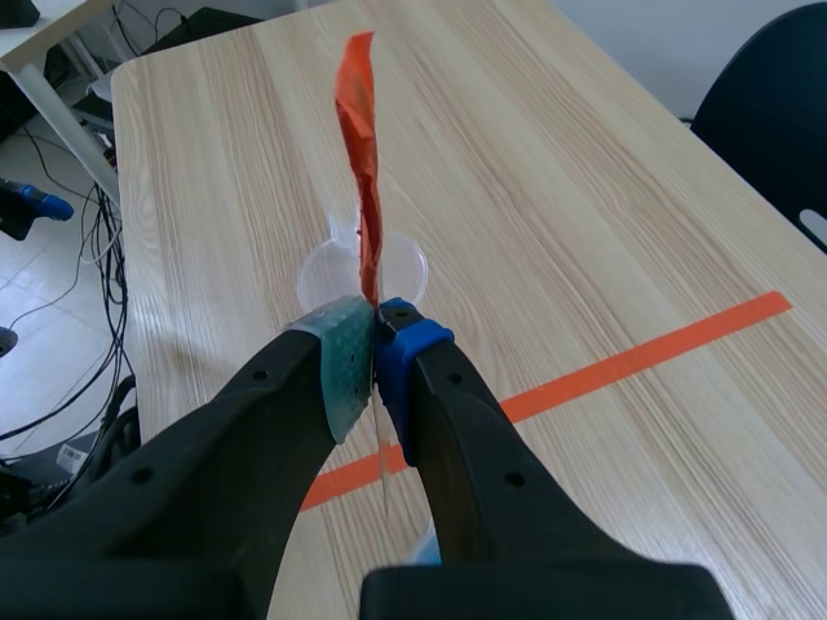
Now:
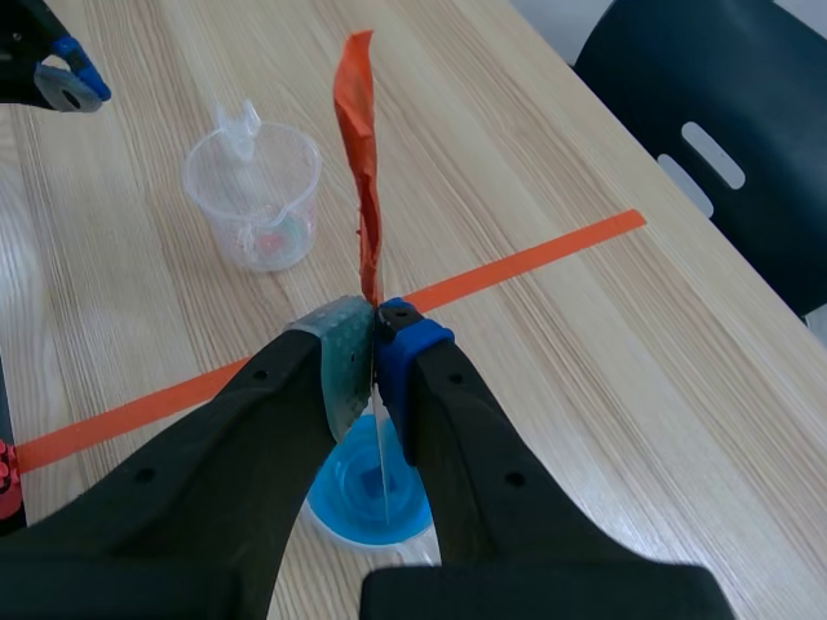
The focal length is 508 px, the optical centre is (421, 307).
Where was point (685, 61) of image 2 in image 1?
out of view
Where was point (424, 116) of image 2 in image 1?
[531, 198]
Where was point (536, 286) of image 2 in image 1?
[659, 383]
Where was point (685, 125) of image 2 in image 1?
out of view
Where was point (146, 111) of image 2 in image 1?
[268, 211]
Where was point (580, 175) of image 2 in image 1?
[707, 252]
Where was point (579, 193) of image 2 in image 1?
[707, 273]
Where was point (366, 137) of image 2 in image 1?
on the gripper
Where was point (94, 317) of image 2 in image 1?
hidden
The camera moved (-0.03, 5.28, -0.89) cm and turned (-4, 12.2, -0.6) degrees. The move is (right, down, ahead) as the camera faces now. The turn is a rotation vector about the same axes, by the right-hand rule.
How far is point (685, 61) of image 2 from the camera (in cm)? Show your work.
In image 1: out of view, so can't triangulate
Depth by eye ~ 58.3 cm
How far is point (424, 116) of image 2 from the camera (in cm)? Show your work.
In image 1: (531, 198)
Lens distortion: small
Corrected for the turn = (531, 198) rotated by (4, -12.2, 0.6) degrees = (423, 164)
Shift in y = 164 - 116 = 48 px
Pixels from centre = 164 - 307 = -143 px
Depth = (focal length * move down - pixels from centre * move ahead) / shift = (508 * 5.28 - (-143) * (-0.89)) / 48 = (2682.24 - 127.27) / 48 = 2554.97 / 48 = 53.2 cm
